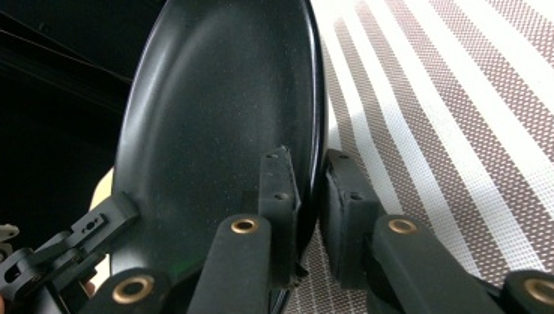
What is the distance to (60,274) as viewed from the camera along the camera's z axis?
214 mm

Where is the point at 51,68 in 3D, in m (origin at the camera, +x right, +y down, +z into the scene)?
(-1.005, -0.395, 1.437)

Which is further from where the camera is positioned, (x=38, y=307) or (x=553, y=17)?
(x=38, y=307)

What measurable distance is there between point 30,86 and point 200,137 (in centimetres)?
158.5

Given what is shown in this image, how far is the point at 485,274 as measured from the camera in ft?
0.462

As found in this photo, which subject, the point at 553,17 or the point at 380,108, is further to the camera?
the point at 380,108

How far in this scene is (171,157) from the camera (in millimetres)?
223

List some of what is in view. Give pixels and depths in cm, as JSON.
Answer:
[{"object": "plate", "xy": [221, 101], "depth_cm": 19.7}]

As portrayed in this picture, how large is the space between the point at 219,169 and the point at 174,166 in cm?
4.9

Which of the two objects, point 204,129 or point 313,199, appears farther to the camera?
point 204,129

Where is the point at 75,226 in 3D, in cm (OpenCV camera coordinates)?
(-13.7, 4.7, 22.2)

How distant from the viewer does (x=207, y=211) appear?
18.5cm

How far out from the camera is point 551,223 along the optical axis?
131mm

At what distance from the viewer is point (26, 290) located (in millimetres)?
196

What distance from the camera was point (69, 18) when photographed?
1.493m

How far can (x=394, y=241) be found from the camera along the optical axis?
0.211 feet

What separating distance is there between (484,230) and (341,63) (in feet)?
0.523

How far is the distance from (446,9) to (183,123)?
0.185 m
